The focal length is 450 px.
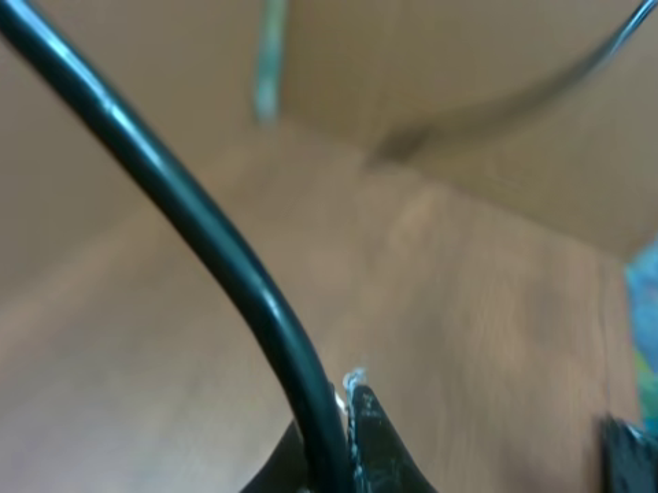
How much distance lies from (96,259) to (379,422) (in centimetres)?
64.4

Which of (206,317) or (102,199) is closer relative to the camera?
(206,317)

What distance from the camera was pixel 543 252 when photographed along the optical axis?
81.7 cm

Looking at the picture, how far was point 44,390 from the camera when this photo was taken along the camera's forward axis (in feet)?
1.602

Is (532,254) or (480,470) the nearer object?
(480,470)

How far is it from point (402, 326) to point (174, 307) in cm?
31.2

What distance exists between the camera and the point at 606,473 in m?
0.519

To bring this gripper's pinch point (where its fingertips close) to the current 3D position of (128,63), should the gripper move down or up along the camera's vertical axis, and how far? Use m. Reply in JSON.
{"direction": "up", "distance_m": 0.272}

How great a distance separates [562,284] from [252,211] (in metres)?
0.552

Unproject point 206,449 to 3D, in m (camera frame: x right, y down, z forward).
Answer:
(-0.128, 0.214, 0.472)

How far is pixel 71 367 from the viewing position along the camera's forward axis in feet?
1.678

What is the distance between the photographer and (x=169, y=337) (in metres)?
0.559

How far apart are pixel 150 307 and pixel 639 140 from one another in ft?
2.657

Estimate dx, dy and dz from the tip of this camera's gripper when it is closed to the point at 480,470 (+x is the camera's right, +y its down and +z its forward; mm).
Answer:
(172, 225, 408)

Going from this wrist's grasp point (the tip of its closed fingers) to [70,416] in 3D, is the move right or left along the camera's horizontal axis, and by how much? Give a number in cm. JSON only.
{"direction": "left", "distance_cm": 27.2}

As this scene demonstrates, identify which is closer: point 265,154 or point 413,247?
point 413,247

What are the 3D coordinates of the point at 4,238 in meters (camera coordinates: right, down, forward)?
(-0.376, -0.009, 0.530)

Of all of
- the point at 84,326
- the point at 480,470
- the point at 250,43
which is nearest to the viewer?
the point at 480,470

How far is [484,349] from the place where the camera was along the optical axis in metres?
0.630

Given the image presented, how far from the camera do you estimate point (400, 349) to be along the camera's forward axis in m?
0.606

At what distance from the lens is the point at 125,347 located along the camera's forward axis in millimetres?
540

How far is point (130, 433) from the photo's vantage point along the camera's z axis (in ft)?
1.546

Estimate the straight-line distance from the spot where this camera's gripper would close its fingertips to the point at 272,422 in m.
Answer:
0.447

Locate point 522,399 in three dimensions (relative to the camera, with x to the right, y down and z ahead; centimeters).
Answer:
(25.9, 20.4, 58.1)

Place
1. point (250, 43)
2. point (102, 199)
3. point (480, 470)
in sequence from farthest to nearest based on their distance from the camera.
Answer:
1. point (250, 43)
2. point (102, 199)
3. point (480, 470)

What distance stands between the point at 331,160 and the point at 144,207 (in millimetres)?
371

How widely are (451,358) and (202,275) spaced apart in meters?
0.368
